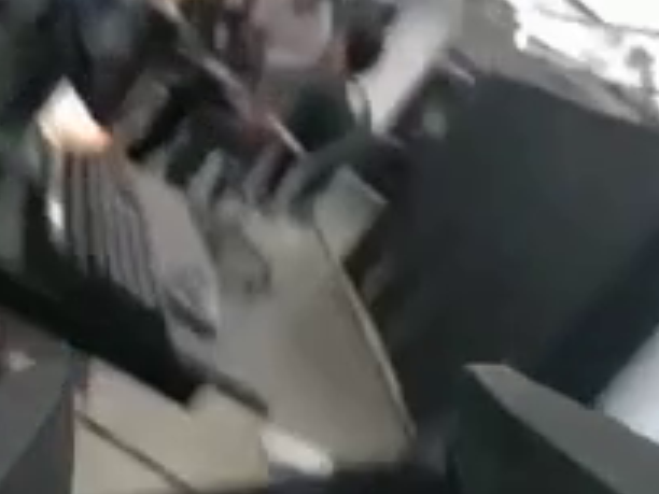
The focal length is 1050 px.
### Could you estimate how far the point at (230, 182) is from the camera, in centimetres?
Roughly 480.2 cm from the viewpoint.

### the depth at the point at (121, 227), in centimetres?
The point at (121, 227) sits about 110.3 cm away.

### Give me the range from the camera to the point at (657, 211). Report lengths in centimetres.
It's roughly 56.1 cm from the lens.

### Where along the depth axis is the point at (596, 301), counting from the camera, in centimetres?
I'd say 56.9 cm.

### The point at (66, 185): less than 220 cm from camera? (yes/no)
yes

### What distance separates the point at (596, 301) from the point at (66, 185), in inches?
~25.8 in

